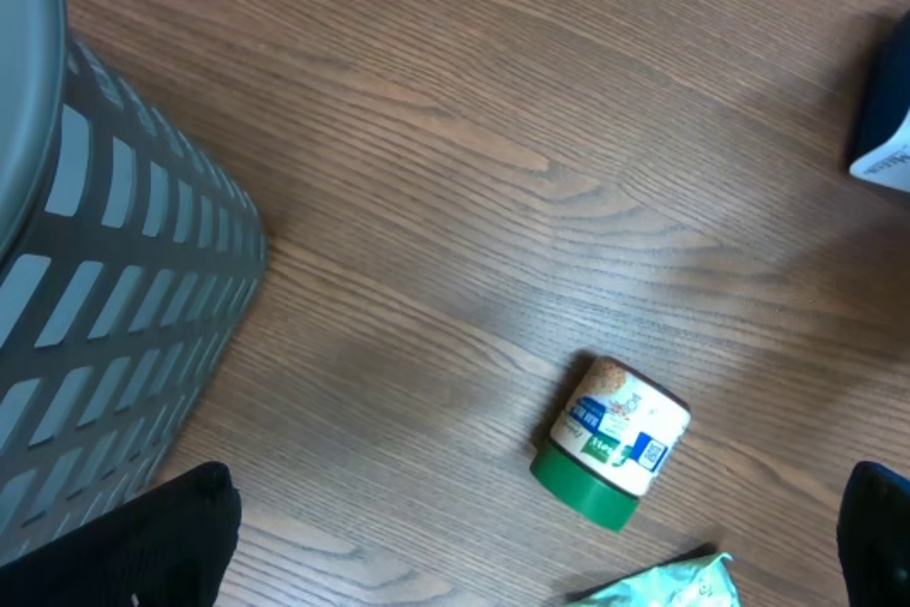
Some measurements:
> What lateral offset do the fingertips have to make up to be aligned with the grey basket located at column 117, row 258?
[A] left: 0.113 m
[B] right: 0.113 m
[A]
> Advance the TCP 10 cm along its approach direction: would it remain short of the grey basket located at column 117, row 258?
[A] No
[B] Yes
[A]
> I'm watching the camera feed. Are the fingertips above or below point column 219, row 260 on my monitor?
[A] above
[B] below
[B]
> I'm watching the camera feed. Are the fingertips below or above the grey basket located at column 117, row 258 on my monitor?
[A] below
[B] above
[A]
